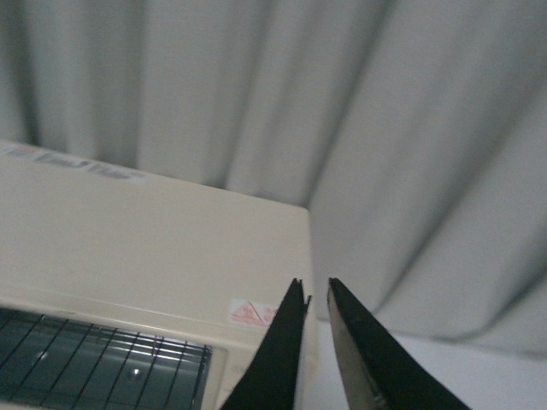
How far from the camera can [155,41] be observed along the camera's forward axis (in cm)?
30.2

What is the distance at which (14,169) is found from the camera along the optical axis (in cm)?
33.0

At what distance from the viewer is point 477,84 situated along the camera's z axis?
12.36 inches

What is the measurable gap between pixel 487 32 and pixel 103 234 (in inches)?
14.46

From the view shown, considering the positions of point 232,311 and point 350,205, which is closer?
point 232,311

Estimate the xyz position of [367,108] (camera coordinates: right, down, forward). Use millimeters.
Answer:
(89, -97, 324)

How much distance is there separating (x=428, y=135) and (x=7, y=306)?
0.374 metres

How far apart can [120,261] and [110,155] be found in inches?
6.75

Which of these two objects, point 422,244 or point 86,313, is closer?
point 86,313

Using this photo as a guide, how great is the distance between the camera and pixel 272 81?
313 millimetres

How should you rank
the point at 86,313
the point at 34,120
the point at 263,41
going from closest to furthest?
the point at 86,313, the point at 263,41, the point at 34,120

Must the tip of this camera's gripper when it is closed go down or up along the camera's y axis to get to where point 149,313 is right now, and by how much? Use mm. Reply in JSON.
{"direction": "down", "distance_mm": 47}

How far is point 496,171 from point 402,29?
0.169m

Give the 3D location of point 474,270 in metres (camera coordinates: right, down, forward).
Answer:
(0.244, 0.075, 0.411)

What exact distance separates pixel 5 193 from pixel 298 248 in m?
0.267

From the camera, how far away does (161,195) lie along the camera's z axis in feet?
1.148

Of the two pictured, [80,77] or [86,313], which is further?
[80,77]

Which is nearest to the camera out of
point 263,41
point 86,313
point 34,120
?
point 86,313

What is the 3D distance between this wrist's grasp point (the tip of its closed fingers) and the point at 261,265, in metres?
0.197

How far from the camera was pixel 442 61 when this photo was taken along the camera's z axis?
0.300 m

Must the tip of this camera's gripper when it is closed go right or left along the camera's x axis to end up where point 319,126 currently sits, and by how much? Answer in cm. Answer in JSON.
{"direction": "right", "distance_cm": 3.9}

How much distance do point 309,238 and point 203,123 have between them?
15.8 centimetres

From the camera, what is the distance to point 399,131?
1.103 ft

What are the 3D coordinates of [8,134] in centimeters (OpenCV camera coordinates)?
(-28.7, -8.1, 36.5)

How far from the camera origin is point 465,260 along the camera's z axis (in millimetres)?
403

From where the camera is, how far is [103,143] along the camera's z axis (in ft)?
1.219

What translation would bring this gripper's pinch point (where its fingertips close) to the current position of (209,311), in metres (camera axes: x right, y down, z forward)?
(-0.053, 0.049, 0.137)
